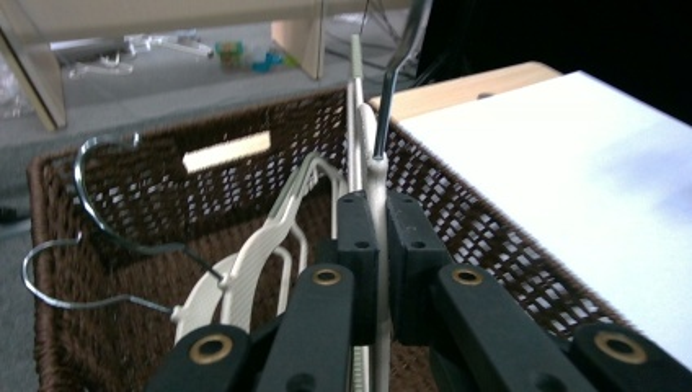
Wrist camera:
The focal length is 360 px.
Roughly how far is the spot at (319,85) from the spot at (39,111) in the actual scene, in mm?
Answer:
1180 millimeters
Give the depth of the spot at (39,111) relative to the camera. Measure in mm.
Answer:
1362 millimeters
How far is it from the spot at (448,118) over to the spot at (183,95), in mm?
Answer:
1491 millimeters
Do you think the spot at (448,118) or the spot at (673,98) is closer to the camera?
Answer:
the spot at (448,118)
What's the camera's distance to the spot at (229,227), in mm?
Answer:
348 millimeters
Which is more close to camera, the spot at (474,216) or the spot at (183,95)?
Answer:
the spot at (474,216)
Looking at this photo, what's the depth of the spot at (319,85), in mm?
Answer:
1847 millimeters
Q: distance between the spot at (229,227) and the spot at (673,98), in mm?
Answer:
1338 millimeters
